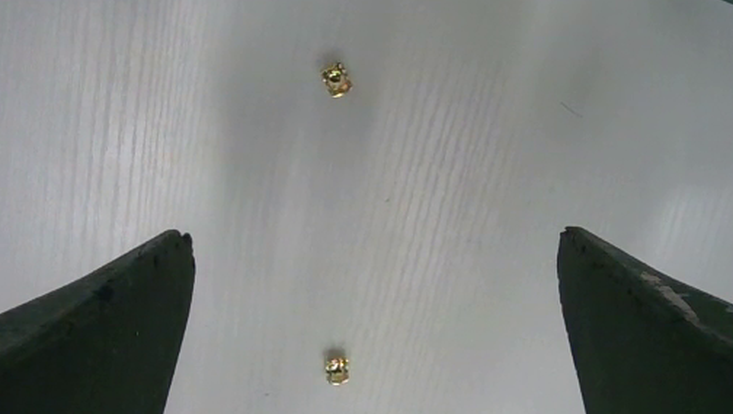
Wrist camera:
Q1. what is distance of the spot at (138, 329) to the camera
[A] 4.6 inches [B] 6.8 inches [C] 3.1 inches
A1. [A]

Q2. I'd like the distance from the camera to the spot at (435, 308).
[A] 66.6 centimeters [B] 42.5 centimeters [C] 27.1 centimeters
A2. [C]

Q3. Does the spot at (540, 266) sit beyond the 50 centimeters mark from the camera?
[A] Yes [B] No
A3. [B]

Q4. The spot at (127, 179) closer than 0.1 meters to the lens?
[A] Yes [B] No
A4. [B]

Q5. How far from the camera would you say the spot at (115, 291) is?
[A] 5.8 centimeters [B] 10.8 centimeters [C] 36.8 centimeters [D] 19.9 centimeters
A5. [B]

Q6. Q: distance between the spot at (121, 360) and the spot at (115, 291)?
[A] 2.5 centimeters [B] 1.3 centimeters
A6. [B]

